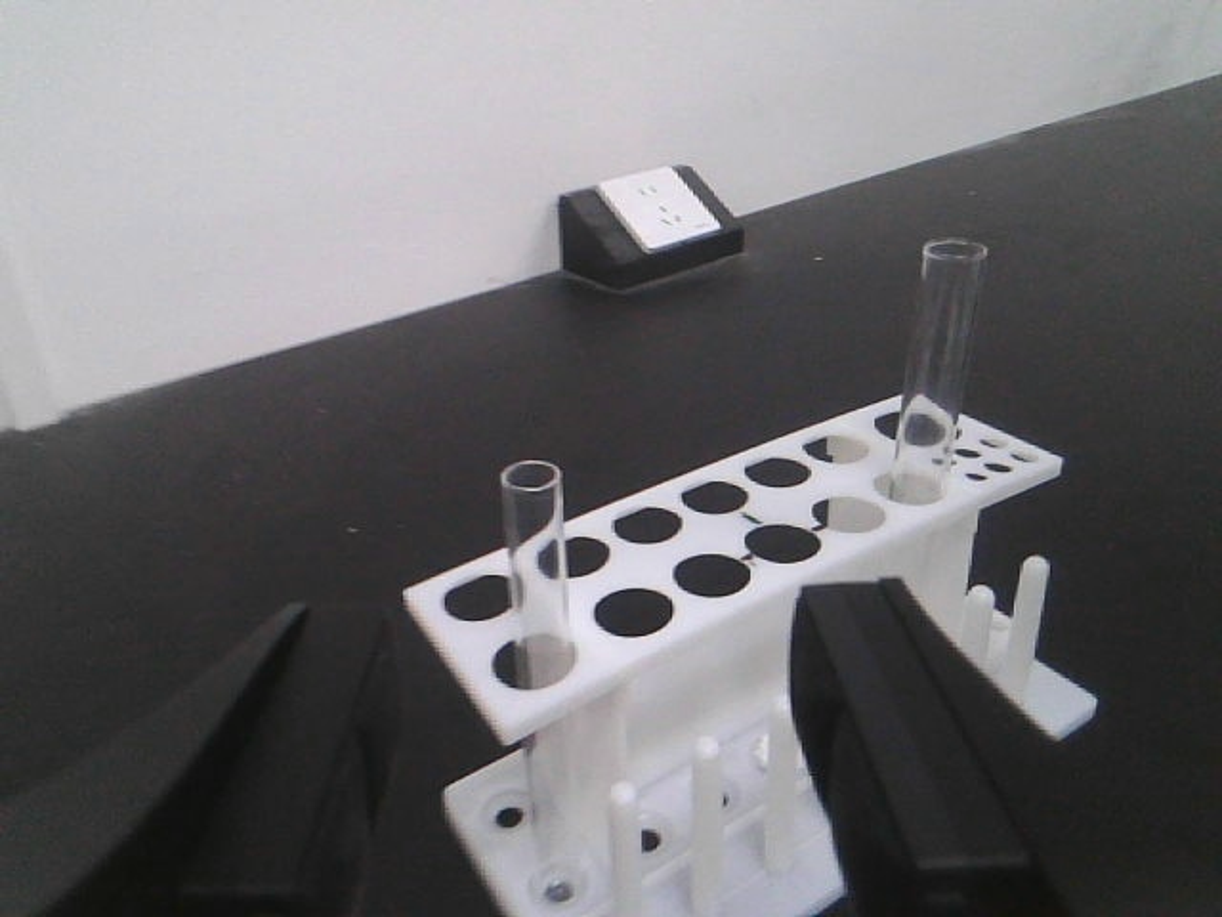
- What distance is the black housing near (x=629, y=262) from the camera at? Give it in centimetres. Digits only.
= 78.6
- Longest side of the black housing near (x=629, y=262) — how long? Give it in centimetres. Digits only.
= 15.4
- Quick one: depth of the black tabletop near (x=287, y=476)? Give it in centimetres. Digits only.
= 54.9
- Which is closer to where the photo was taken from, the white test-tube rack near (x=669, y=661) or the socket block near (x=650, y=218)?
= white test-tube rack
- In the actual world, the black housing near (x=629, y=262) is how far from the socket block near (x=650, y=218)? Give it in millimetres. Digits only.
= 56
